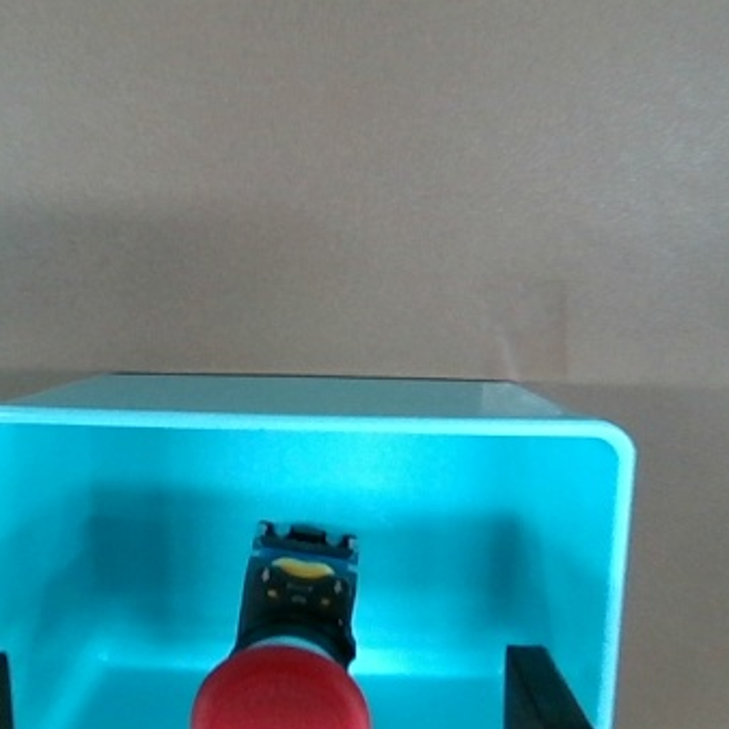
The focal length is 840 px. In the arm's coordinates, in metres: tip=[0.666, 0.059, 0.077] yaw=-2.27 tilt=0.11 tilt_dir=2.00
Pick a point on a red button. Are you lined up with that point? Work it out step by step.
Red button: at (281, 719)
Going straight down, the gripper lands at: (272, 619)
Gap right in the image ≈ 0.003 m
Gap up in the image ≈ -0.016 m
Image right, in the arm's axes = (cos(yaw), sin(yaw)) = (cos(-2.27), sin(-2.27)) = (-0.644, -0.765)
Image up, in the arm's axes = (-sin(yaw), cos(yaw)) = (0.765, -0.644)
Move = gap right × image right + gap up × image up = 0.003 × (-0.644, -0.765) + (-0.016) × (0.765, -0.644) = (-0.014, 0.008) m
New position = tip + move = (0.666, 0.059) + (-0.014, 0.008) = (0.652, 0.067) m
Length of the move = √((-0.014)² + 0.008²) = 0.016 m
Lined up (within 0.02 m)? 0.016 < 0.02, so yes
